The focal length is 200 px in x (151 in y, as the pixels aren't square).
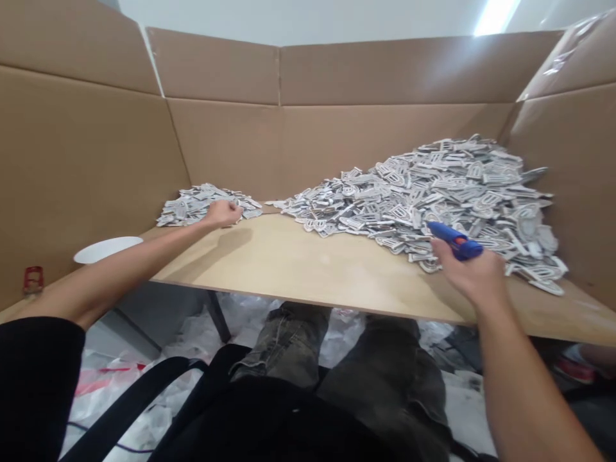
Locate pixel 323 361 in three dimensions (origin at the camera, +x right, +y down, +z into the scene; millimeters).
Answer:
(54, 671, 802)

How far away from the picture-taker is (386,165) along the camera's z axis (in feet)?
2.327

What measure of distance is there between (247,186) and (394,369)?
2.766ft

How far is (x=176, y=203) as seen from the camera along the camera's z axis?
0.599 metres

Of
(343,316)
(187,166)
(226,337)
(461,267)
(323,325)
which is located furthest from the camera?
(343,316)

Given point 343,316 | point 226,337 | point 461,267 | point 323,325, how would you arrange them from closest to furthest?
point 461,267, point 323,325, point 226,337, point 343,316

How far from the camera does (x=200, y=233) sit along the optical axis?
1.258 feet

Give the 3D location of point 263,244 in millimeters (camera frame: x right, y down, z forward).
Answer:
(-124, 50, 535)

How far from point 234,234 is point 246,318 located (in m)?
0.675

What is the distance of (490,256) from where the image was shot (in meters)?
0.328

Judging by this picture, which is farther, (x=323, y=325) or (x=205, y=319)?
(x=205, y=319)

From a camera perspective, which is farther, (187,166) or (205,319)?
(205,319)

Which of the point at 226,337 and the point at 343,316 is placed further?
the point at 343,316

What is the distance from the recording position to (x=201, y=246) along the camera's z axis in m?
0.515

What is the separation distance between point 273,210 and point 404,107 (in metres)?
0.631

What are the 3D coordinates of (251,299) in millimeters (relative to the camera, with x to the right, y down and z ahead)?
(-299, 475, 1030)

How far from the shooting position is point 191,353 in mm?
779

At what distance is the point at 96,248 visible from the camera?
0.388 metres

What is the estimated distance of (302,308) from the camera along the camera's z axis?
19.10 inches

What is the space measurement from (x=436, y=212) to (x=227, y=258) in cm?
54.0

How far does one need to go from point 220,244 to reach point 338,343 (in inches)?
29.52

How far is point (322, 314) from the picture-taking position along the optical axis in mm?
497

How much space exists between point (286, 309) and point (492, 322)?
361 mm
